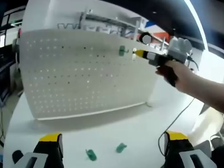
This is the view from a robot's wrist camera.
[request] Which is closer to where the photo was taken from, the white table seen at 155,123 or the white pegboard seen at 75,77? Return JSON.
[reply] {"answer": "white pegboard"}
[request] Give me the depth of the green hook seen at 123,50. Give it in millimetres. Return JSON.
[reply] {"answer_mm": 376}
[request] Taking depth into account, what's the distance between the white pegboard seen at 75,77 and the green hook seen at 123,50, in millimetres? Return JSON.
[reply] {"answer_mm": 219}
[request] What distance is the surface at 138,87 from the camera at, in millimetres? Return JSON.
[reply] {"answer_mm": 523}
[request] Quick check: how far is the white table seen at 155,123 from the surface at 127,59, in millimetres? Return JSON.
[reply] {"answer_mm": 374}
